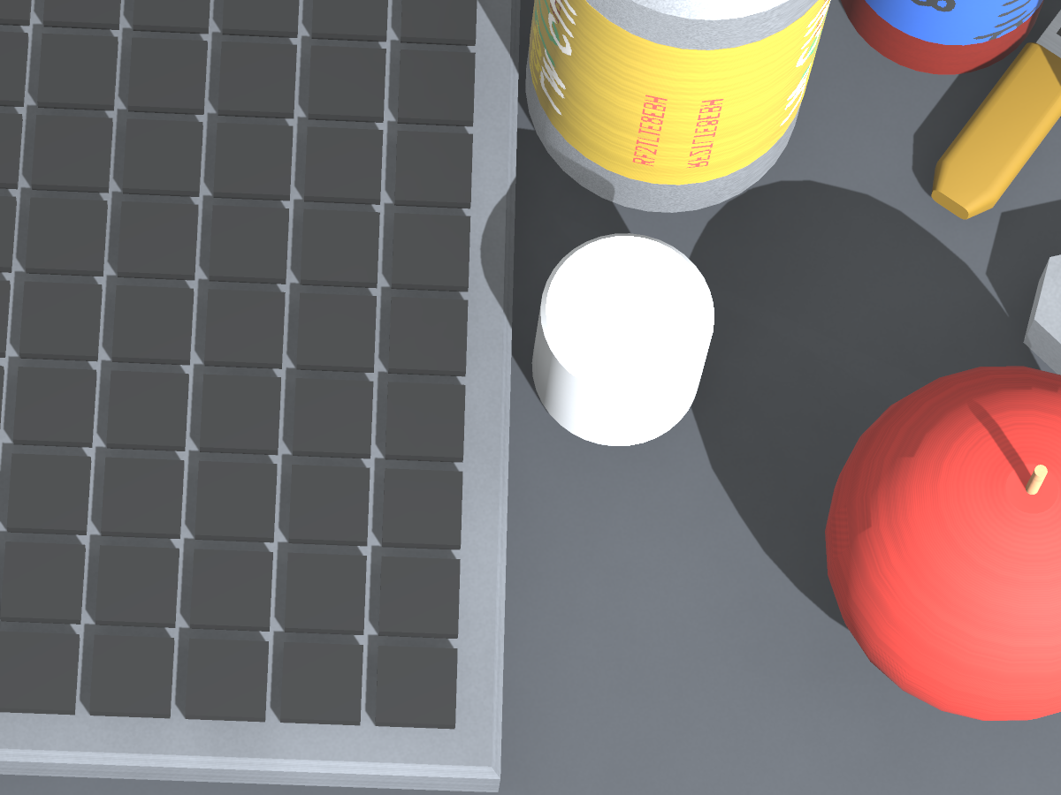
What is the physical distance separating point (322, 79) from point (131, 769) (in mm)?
154

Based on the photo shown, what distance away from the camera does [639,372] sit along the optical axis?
2.721 ft

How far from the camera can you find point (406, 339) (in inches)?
33.29

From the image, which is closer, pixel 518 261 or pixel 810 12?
pixel 810 12

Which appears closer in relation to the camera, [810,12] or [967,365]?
[810,12]

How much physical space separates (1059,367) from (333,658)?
0.555ft

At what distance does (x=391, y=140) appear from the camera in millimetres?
865

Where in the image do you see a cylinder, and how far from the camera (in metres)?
(622, 339), 0.832 metres

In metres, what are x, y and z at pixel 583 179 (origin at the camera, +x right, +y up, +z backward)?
(0.011, 0.047, -0.876)

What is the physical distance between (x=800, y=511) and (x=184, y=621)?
132mm

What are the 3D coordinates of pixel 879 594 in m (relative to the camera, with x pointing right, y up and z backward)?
(0.068, -0.039, -0.799)

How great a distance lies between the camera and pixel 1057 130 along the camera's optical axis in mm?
890

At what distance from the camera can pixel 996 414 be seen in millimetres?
798

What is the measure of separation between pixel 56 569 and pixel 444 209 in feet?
0.372

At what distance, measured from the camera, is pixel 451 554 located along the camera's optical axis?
0.832 meters

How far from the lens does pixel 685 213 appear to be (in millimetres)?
878

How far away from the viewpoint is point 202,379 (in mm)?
843
